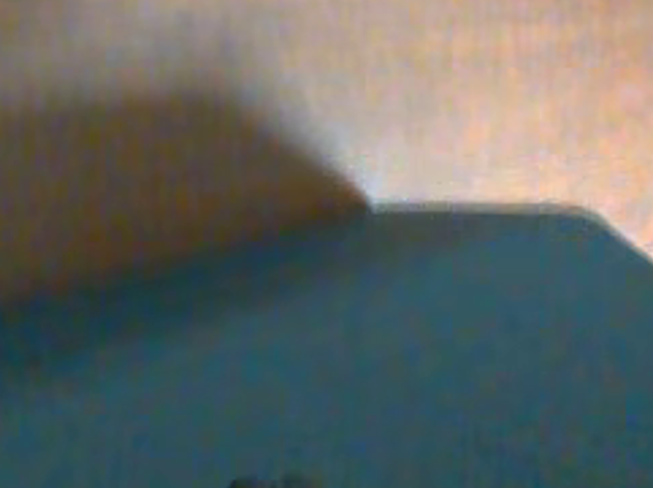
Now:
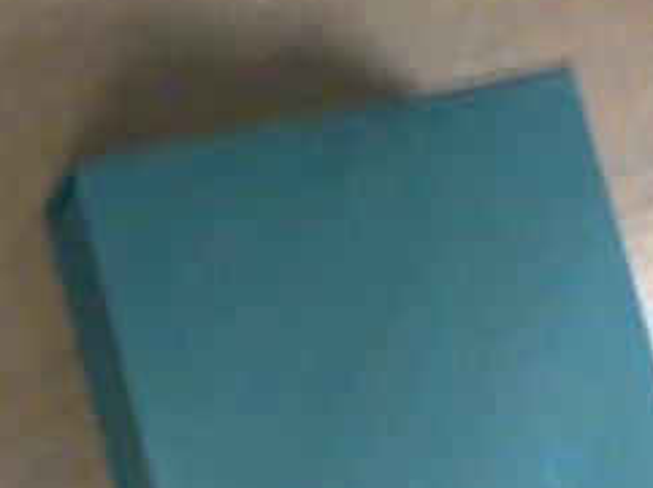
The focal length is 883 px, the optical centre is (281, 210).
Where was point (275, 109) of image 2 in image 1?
[170, 183]
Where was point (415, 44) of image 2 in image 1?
[349, 100]
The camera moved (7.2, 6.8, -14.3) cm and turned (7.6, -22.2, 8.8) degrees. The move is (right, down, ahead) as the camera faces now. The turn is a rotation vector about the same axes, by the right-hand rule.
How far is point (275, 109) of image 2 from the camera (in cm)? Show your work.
Same point in image 1: (170, 183)
Lens distortion: small
Without the rotation = (170, 183) rotated by (-7.6, 22.2, -8.8) degrees = (524, 293)
Shift in x = 524 - 275 = 249 px
Pixels from centre = 524 - 281 = 243 px
Depth = (focal length × move right - pixels from centre × move ahead) / shift = (883 × 7.2 - 243 × (-14.3)) / 249 = (6357.6 - (-3474.9)) / 249 = 9832.5 / 249 = 39.5 cm
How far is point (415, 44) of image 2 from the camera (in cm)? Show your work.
Same point in image 1: (349, 100)
Lens distortion: small
Without the rotation = (349, 100) rotated by (-7.6, 22.2, -8.8) degrees = (709, 175)
Shift in x = 709 - 415 = 294 px
Pixels from centre = 709 - 281 = 428 px
Depth = (focal length × move right - pixels from centre × move ahead) / shift = (883 × 7.2 - 428 × (-14.3)) / 294 = (6357.6 - (-6120.4)) / 294 = 12478 / 294 = 42.4 cm
